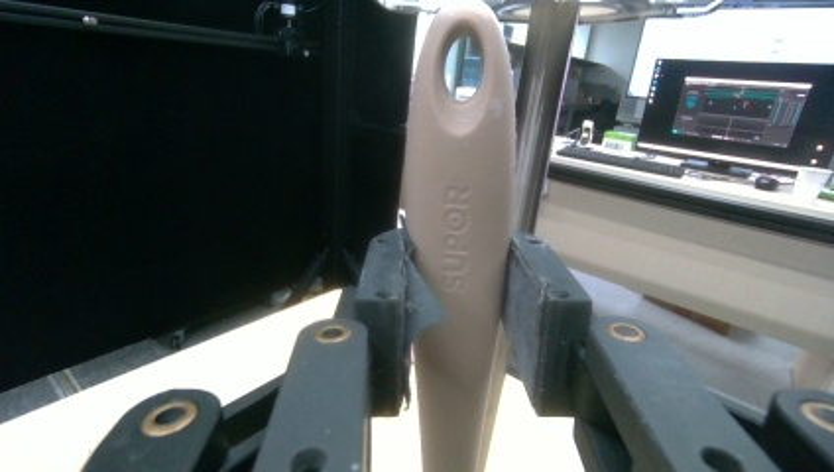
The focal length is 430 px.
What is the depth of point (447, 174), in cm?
9.1
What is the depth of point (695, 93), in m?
1.57
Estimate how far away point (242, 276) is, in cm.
148.3
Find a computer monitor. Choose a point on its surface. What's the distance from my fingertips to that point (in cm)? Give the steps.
Where the fingertips would meet: pixel (450, 260), depth ~ 11.2 cm
Computer monitor: pixel (736, 113), depth ~ 151.7 cm
Forward = object depth - fingertip depth = 151.7 - 11.2 = 140.5 cm
Right of the fingertips ~ 113.7 cm
Down from the fingertips ~ -44.6 cm
Total distance = sqrt(forward**2 + right**2 + down**2) = sqrt(140.5**2 + 113.7**2 + (-44.6)**2) = 186.2 cm
